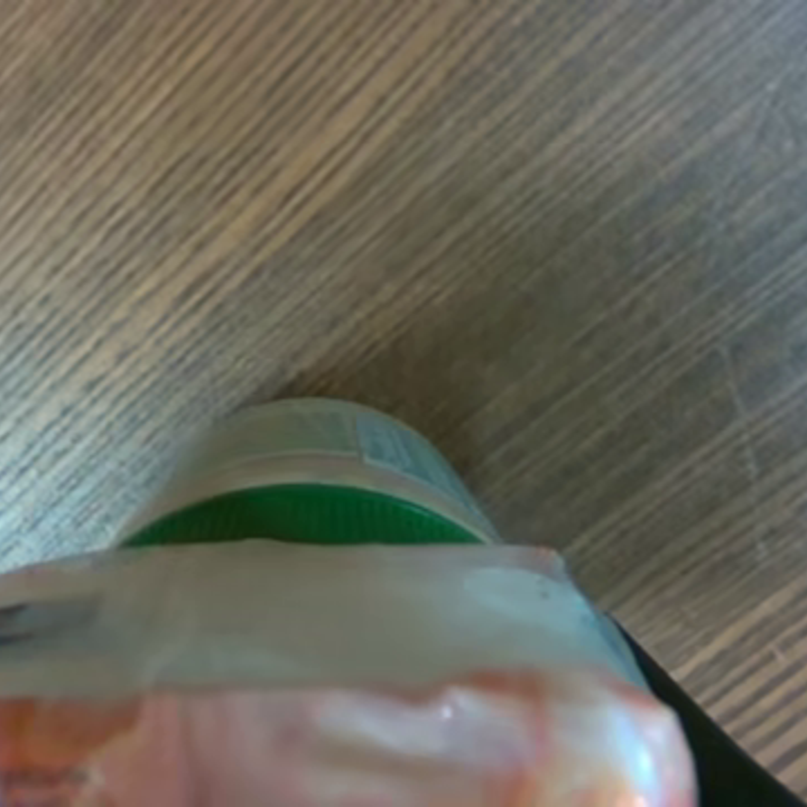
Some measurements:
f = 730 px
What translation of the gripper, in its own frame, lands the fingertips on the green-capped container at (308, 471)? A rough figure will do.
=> 0 centimeters left, 2 centimeters up, 2 centimeters forward
